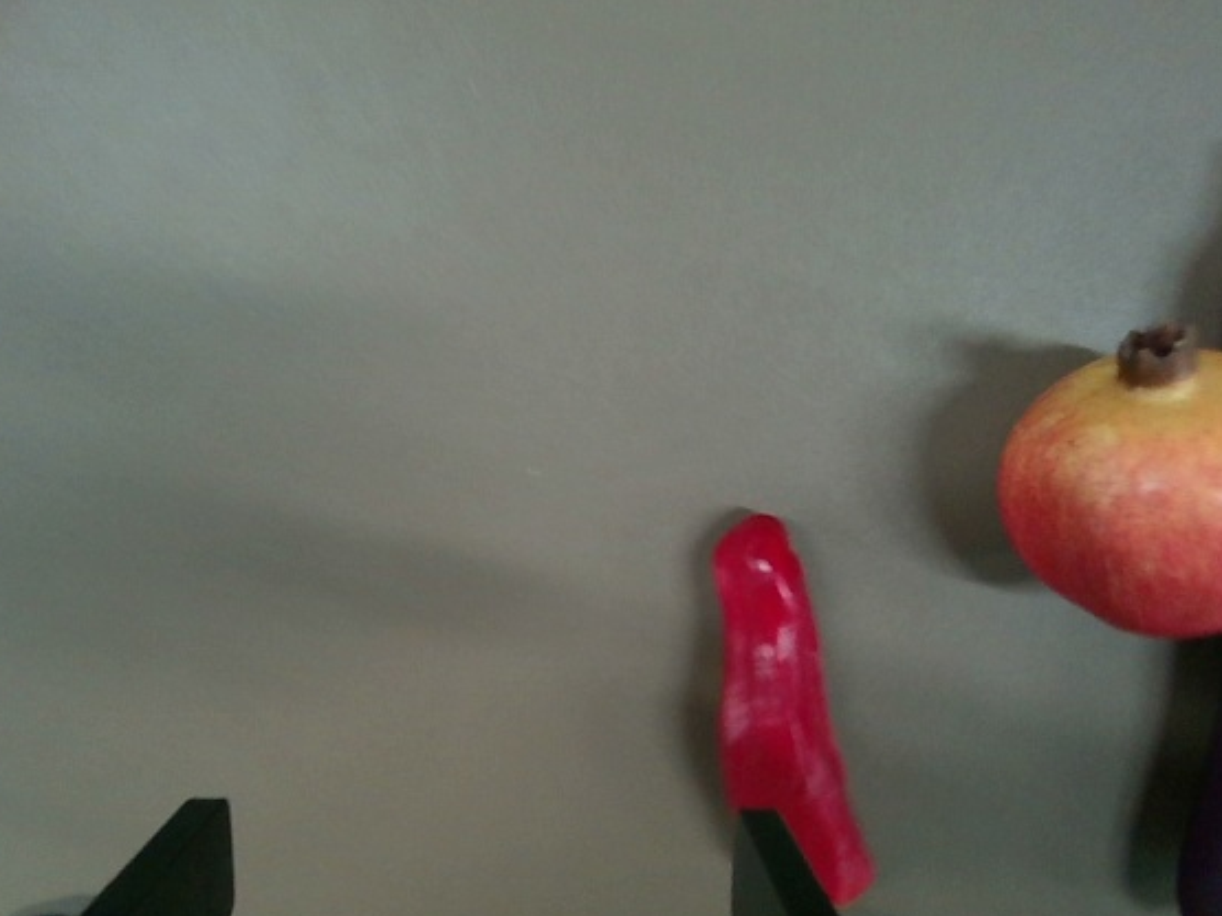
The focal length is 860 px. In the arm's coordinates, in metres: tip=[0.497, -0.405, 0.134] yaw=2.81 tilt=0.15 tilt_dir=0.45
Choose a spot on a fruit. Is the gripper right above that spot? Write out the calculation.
Fruit: at (1128, 494)
Where the gripper would land: (550, 632)
Gap right in the picture: about 0.152 m
Gap up in the picture: about 0.059 m
Picture right, in the arm's axes = (cos(yaw), sin(yaw)) = (cos(2.81), sin(2.81)) = (-0.946, 0.326)
Picture up, in the arm's axes = (-sin(yaw), cos(yaw)) = (-0.326, -0.946)
Move = gap right * picture right + gap up * picture up = 0.152 * (-0.946, 0.326) + 0.059 * (-0.326, -0.946) = (-0.163, -0.006) m
Goal = tip + move = (0.497, -0.405) + (-0.163, -0.006) = (0.334, -0.411) m
Distance to move = sqrt((-0.163)^2 + (-0.006)^2) = 0.163 m
Lined up (within 0.02 m)? 0.163 >= 0.02, so no
